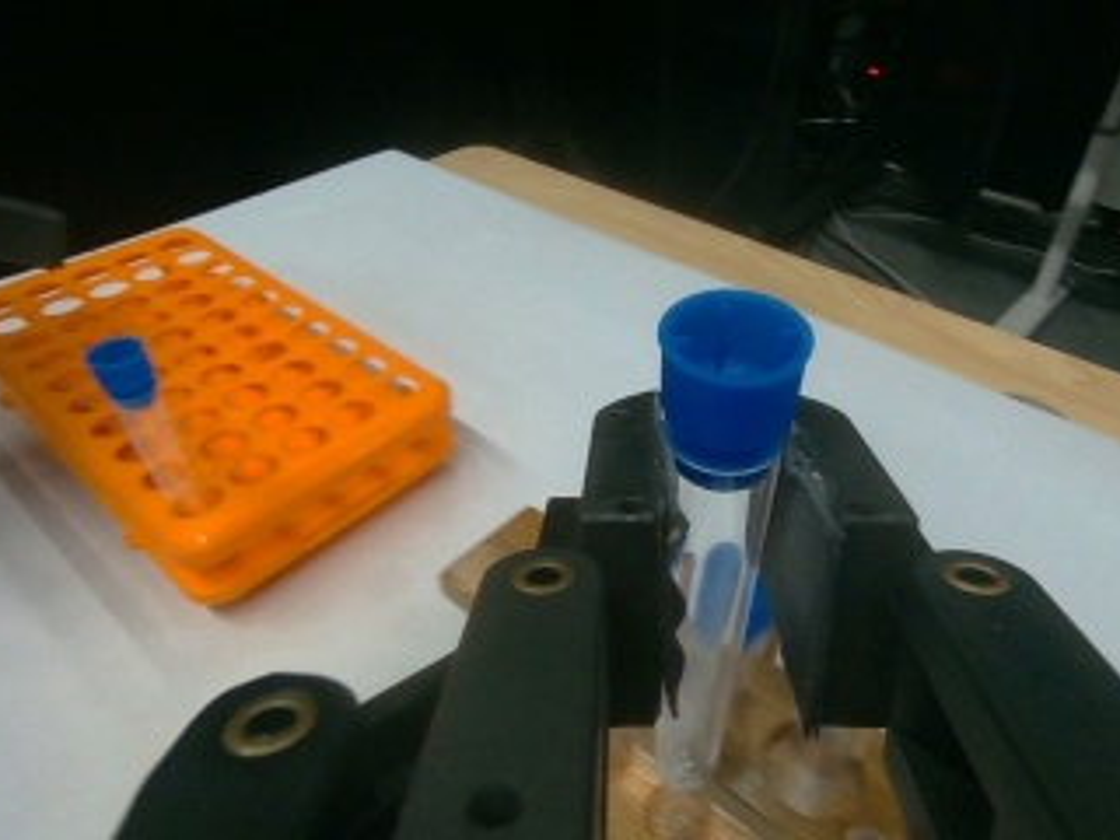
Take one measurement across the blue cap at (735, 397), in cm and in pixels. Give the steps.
Physical span ≈ 1.9 cm
Endpoints: (735, 292), (735, 477)
Span in pixels = 477 − 292 = 185 px
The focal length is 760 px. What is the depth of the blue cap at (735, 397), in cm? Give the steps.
Depth = focal length × physical span / span in pixels = 760 × 1.9 / 185 = 7.8 cm
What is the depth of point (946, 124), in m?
1.737
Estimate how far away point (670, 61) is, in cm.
147.2
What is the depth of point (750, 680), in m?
0.178
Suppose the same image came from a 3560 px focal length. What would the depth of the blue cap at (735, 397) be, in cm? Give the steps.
Depth = focal length × physical span / span in pixels = 3560 × 1.9 / 185 = 36.6 cm
